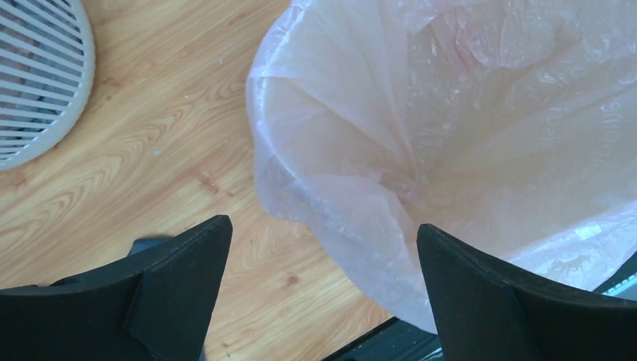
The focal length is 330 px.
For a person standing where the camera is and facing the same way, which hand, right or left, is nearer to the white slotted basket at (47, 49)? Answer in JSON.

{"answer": "left"}

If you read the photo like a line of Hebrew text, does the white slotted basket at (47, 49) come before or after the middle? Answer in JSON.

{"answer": "after"}

